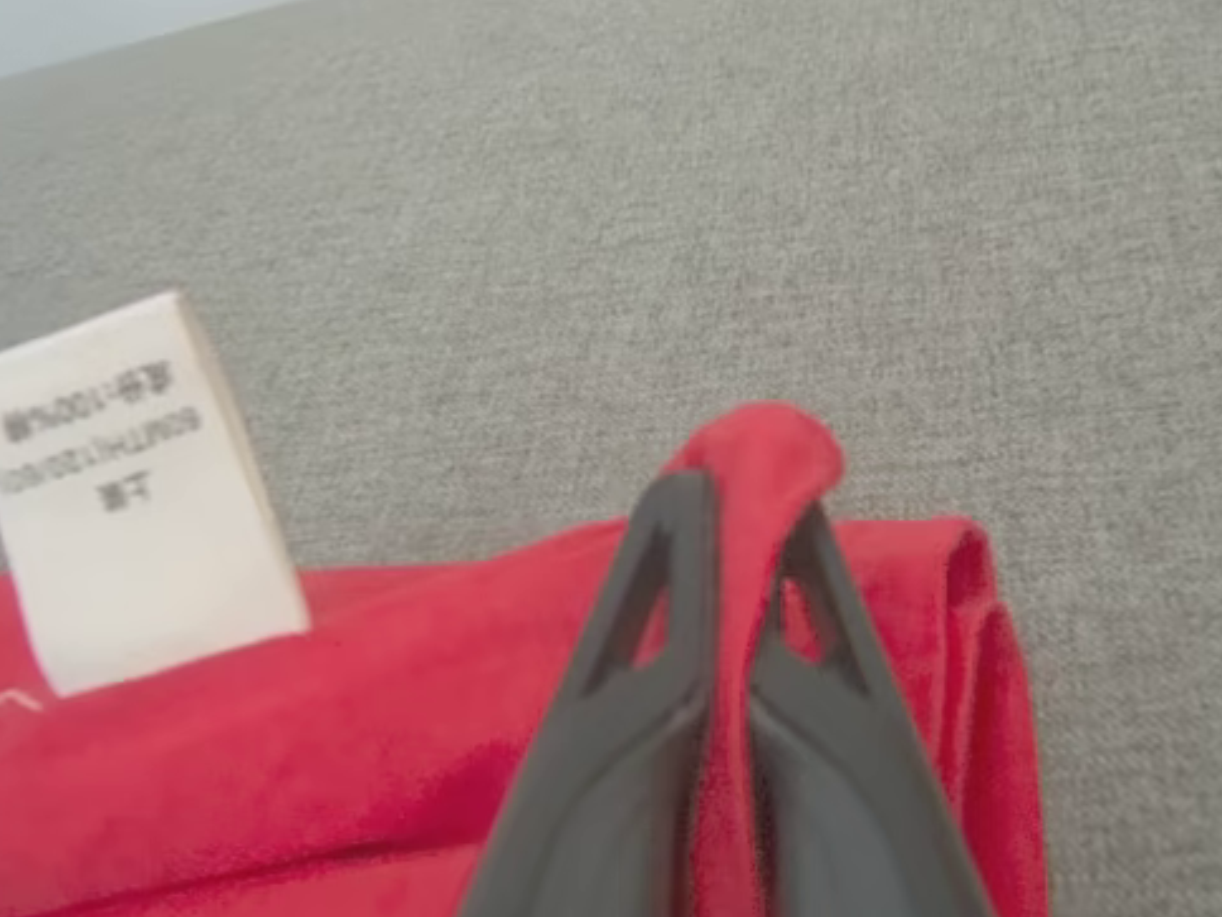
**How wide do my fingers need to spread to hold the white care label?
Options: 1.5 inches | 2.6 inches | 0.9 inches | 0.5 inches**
0.9 inches

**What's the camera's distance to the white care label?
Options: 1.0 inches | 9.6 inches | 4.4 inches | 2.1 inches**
4.4 inches

